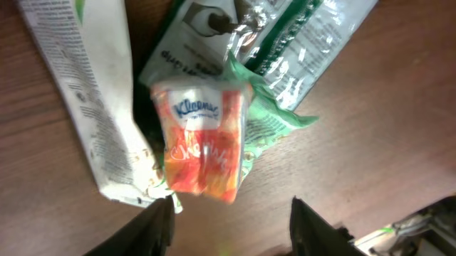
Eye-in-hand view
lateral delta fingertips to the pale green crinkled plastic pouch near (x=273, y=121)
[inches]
Right: 1.2 in.
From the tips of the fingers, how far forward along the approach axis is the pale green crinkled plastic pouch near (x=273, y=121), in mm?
71 mm.
